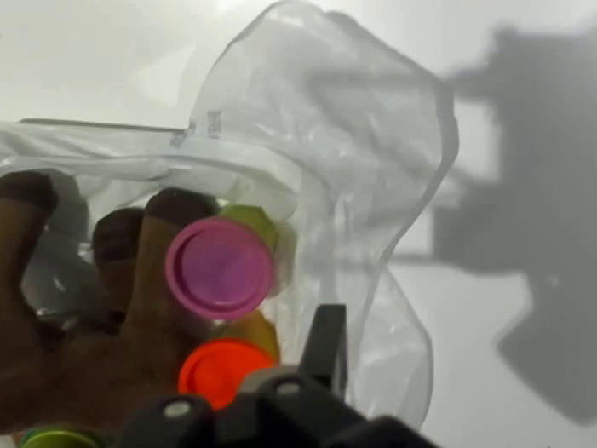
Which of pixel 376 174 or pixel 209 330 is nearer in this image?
pixel 376 174

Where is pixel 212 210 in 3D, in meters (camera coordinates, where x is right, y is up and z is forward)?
(-0.044, 0.007, 0.339)

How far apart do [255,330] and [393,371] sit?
84mm

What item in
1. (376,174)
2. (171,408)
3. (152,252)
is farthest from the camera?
(152,252)

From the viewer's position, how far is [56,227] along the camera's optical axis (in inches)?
14.12

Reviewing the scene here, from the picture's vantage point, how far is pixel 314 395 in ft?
0.37

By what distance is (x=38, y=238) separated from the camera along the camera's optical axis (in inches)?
13.17

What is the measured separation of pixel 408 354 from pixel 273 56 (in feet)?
0.59

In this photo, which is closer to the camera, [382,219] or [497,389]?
[382,219]

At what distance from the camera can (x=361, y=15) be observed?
310 millimetres

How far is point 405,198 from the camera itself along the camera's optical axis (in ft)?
0.98

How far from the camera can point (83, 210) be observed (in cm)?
35.6

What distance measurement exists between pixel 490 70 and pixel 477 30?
0.068ft

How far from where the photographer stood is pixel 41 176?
336 millimetres

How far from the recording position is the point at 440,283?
0.35 meters

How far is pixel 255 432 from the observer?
113 mm

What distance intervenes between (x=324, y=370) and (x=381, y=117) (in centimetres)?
17.8

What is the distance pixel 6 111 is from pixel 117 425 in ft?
0.57

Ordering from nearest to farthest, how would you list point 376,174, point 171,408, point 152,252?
point 171,408, point 376,174, point 152,252

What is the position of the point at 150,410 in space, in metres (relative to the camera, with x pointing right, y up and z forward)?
(-0.025, -0.032, 0.111)

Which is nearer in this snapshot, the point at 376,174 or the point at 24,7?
the point at 376,174

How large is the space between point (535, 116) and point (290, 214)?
0.14 meters

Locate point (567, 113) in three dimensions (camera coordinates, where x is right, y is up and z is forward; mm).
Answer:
(139, 58, 309)
